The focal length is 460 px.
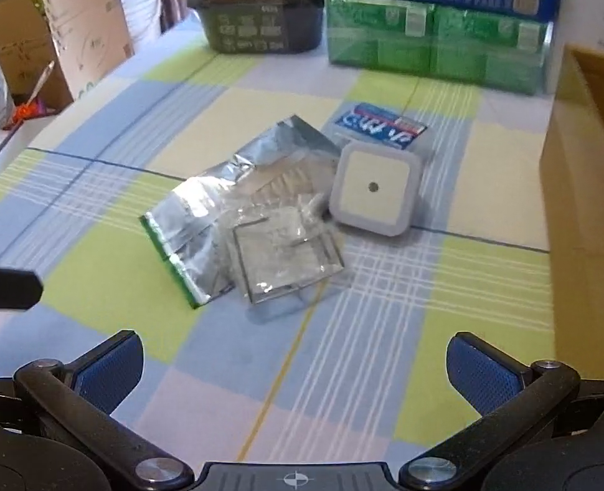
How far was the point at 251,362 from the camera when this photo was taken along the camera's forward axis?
0.28 metres

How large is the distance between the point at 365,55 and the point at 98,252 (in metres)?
0.37

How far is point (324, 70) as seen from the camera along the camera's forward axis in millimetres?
543

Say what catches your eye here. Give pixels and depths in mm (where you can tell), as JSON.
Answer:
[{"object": "open cardboard box", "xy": [602, 192], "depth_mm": 210}, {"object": "wire clip", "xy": [284, 254]}, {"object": "silver foil pouch", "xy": [197, 217], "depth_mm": 321}, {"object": "white square night light", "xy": [375, 189], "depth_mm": 337}, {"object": "blue packet", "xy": [381, 126], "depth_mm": 395}]

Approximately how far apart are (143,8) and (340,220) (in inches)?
54.39

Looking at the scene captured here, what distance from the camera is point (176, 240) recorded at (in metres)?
0.32

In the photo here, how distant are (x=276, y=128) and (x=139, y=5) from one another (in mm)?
1295

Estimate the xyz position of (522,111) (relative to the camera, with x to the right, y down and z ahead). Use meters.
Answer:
(0.242, -0.144, 0.457)

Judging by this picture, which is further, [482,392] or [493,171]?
[493,171]

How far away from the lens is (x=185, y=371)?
27.8 cm

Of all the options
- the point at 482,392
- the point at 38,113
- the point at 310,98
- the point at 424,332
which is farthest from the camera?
the point at 38,113

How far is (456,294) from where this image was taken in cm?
30.6

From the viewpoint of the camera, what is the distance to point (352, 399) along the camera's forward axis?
0.26 m

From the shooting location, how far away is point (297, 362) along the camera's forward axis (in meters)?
0.28

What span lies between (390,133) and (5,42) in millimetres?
1145

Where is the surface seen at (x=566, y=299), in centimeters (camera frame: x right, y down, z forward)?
(16.6, 3.5, 25.9)

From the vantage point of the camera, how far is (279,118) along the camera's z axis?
0.47 meters

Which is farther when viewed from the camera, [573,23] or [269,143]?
[573,23]
